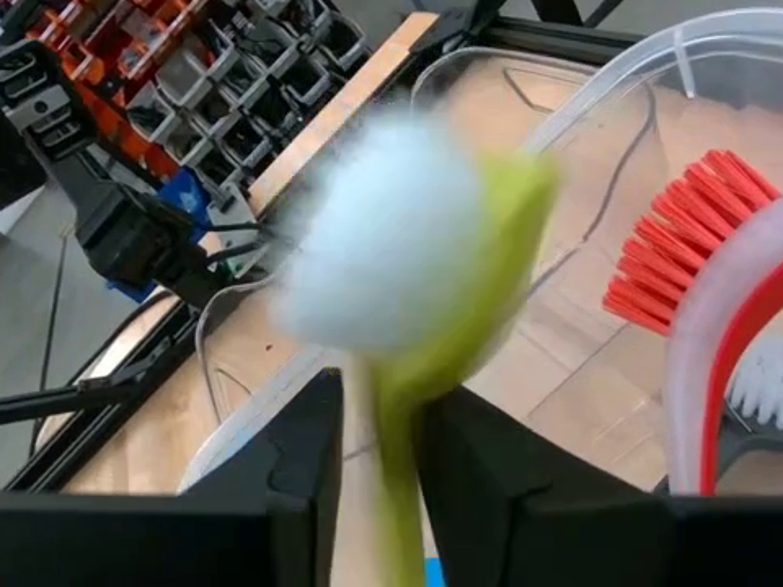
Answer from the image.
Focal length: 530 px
Input: Leaving out the nearer of the yellow-green brush at 403,284 and the red brush at 729,245 to the camera, is the red brush at 729,245 the one left? Return JSON.
Output: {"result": "yes"}
Input: Suppose a lens blur is added that grows stronger with distance from the camera. Which of the yellow-green brush at 403,284 or the red brush at 729,245 would be more blurred? Return JSON.
Output: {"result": "the red brush"}
Input: Splitting the photo down the middle, which half would be wrong to throw away if the red brush at 729,245 is needed, right or left? Return JSON.
Output: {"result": "right"}
Input: A vertical partition drawn in the image halfway between the red brush at 729,245 and the yellow-green brush at 403,284 splits the picture in two. Which part holds the red brush at 729,245: right or left? Return JSON.
Output: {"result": "right"}
